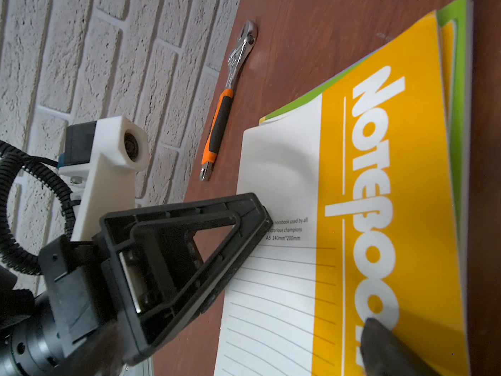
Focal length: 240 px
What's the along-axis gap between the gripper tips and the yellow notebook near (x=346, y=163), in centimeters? 6.5
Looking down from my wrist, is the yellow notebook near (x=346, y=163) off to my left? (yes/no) no
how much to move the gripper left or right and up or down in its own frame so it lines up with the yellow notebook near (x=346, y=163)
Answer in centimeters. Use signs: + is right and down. (5.6, -4.4)
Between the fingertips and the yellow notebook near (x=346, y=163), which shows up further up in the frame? the yellow notebook near (x=346, y=163)
